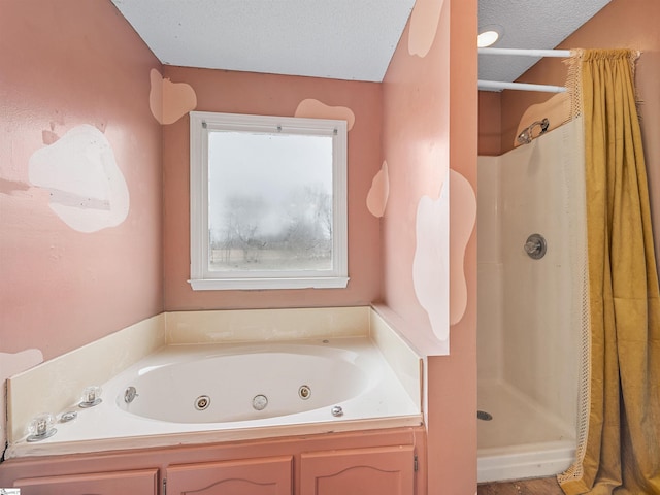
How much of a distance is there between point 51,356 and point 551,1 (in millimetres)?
2522

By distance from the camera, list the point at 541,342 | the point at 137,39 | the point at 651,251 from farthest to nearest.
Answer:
the point at 541,342, the point at 137,39, the point at 651,251

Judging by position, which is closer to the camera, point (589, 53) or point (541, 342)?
point (589, 53)

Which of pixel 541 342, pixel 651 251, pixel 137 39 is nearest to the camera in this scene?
pixel 651 251

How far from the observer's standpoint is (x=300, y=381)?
1654 mm

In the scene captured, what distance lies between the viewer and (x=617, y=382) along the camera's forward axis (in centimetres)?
126

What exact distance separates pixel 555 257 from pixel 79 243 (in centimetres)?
237

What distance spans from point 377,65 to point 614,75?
112 cm

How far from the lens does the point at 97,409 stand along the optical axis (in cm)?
106

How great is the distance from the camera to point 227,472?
0.93 metres

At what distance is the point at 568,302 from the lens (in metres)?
1.62

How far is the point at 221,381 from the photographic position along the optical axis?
1609mm

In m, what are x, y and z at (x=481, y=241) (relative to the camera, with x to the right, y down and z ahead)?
(1.11, -0.04, 2.17)

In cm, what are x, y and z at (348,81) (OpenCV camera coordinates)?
(12, -107, 191)

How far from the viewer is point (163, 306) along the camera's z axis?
5.81 feet

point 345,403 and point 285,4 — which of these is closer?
point 345,403

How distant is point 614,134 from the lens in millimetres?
1274

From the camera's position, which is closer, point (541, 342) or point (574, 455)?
point (574, 455)

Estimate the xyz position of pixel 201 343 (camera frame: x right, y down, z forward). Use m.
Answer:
(-0.78, 0.58, 1.78)

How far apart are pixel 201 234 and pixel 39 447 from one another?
114 cm

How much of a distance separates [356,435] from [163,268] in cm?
143

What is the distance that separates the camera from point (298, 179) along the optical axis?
1906 millimetres

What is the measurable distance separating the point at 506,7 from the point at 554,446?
6.84 ft
